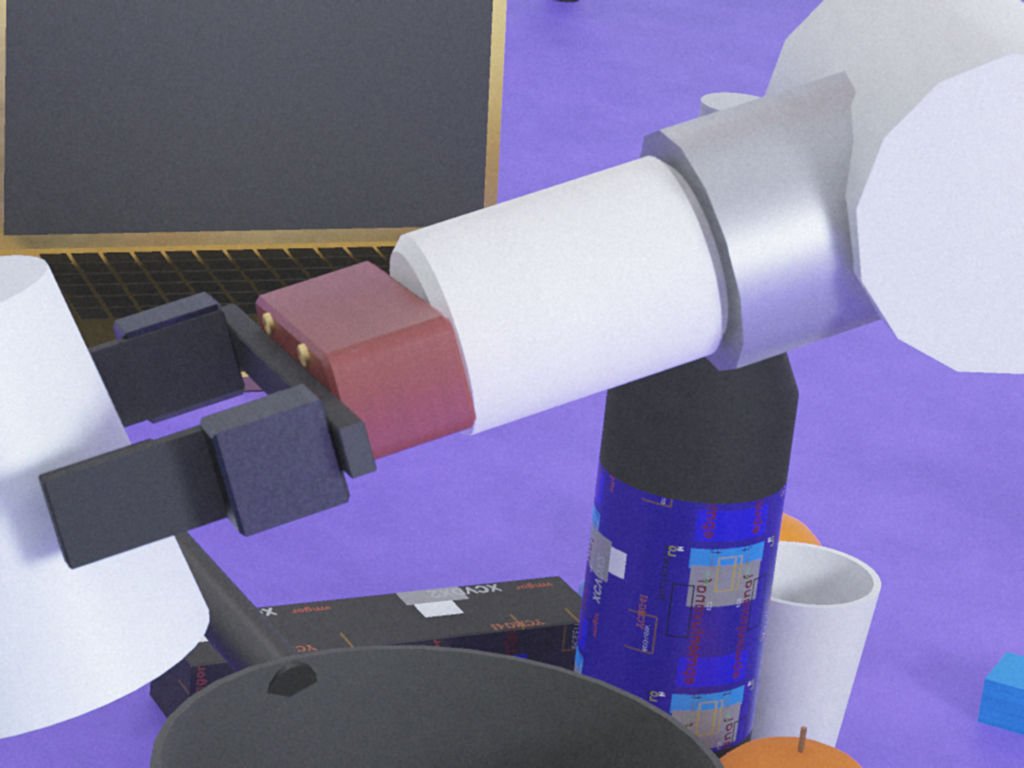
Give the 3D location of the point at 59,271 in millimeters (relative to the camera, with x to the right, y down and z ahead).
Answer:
(-262, -65, 1798)

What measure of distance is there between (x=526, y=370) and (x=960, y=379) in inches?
45.76

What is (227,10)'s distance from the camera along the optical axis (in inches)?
72.52

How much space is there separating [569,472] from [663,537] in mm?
408

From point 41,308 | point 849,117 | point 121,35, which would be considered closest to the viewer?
point 41,308

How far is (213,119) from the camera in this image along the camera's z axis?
1.854 m

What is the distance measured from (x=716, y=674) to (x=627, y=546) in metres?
0.065

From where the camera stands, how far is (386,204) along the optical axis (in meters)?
1.906

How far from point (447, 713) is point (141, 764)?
185 mm

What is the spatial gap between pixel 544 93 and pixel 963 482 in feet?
2.419

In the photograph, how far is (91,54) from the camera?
181.9 centimetres

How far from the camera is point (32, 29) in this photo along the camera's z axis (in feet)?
5.916

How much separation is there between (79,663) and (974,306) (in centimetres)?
21.4

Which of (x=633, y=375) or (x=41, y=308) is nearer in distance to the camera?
(x=41, y=308)

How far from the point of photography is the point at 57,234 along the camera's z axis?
183.6cm

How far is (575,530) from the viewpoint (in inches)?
61.06

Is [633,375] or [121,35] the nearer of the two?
[633,375]

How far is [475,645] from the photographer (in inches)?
52.86

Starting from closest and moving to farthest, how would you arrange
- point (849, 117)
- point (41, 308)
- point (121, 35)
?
point (41, 308) → point (849, 117) → point (121, 35)

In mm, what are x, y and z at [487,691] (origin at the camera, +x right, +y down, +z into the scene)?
(-9, 114, 1147)

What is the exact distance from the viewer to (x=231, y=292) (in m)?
1.795

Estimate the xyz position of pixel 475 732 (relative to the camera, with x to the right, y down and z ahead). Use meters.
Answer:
(-0.014, 0.130, 1.153)

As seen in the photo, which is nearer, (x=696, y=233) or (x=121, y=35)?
(x=696, y=233)
